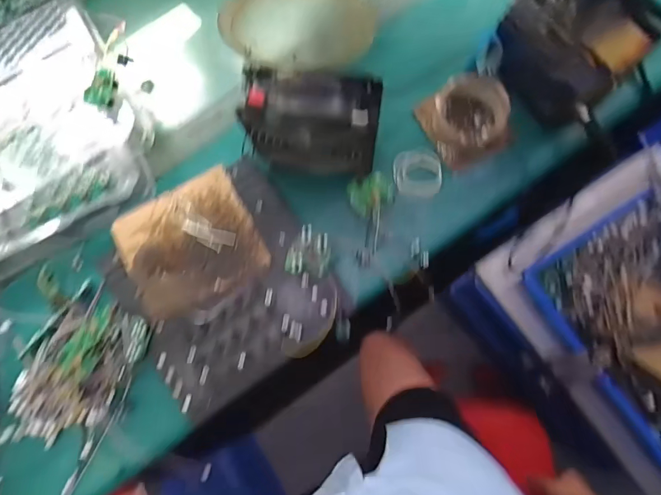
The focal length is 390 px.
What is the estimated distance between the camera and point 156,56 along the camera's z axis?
0.563 meters

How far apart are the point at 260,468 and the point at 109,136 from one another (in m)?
0.842

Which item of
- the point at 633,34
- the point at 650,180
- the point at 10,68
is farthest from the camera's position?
the point at 650,180

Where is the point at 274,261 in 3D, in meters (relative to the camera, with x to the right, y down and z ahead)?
(-0.067, 0.017, 0.477)

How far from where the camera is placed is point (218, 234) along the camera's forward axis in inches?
19.28

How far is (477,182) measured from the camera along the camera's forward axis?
49.2 centimetres

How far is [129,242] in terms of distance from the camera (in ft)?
1.627

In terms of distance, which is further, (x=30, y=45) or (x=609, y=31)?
(x=30, y=45)

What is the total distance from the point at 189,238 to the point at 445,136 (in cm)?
34.1

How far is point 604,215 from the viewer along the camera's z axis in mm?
646

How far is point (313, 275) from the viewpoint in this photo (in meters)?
0.463

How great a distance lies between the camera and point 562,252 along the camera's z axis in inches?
26.49

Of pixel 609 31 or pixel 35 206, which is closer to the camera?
pixel 609 31

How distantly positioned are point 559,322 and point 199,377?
54.7cm

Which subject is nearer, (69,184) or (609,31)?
(609,31)

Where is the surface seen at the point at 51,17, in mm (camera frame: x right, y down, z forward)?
(-383, -317, 542)

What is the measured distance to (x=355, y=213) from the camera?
489 mm

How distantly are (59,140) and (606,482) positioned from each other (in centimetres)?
97.9

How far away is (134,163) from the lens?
510 millimetres

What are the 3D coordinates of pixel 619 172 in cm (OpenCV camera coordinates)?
(46.2, -12.0, 63.0)

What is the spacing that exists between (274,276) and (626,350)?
52.6 cm

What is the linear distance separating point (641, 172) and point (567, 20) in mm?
344

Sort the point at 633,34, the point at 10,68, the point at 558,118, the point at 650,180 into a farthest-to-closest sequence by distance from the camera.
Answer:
the point at 650,180
the point at 10,68
the point at 558,118
the point at 633,34
